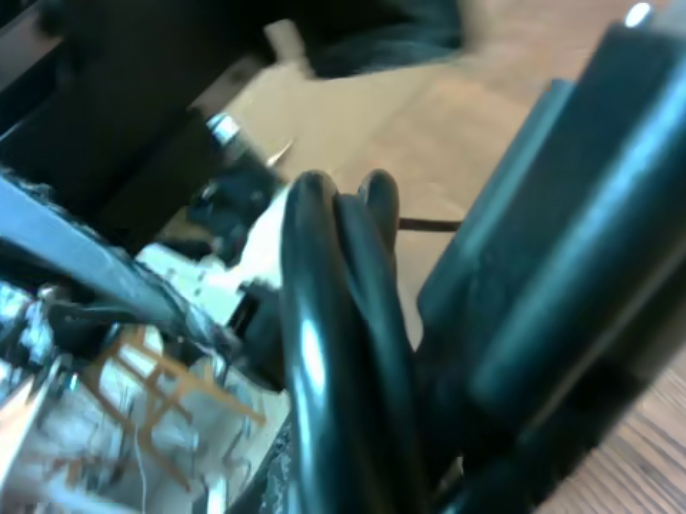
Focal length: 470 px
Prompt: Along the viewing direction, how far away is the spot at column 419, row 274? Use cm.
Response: The z-distance from the camera to the spot at column 419, row 274 is 56.4 cm.

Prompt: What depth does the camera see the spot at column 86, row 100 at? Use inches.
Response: The depth of the spot at column 86, row 100 is 5.0 in.

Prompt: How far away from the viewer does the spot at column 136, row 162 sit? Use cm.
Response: Looking through the camera, the spot at column 136, row 162 is about 13.9 cm away.

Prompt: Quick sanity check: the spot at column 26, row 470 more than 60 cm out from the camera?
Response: Yes.

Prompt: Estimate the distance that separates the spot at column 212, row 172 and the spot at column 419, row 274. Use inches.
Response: Taking depth into account, the spot at column 212, row 172 and the spot at column 419, row 274 are 17.1 in apart.

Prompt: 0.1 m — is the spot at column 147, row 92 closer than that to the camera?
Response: No.

